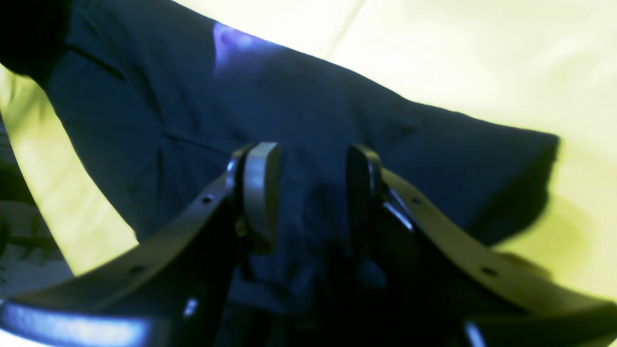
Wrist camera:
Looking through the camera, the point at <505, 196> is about 141 mm away.
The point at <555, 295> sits 46 mm from the camera.
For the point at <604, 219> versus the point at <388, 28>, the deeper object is the point at <388, 28>.
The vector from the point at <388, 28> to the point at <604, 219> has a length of 165 mm.
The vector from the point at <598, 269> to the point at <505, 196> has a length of 51 mm.
